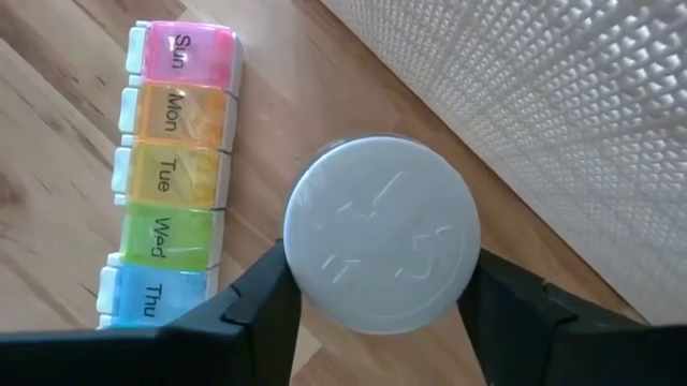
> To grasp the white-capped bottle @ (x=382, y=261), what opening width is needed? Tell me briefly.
The white-capped bottle @ (x=382, y=261): about 4.8 centimetres.
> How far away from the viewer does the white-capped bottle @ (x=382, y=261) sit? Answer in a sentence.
I'd estimate 8.5 centimetres.
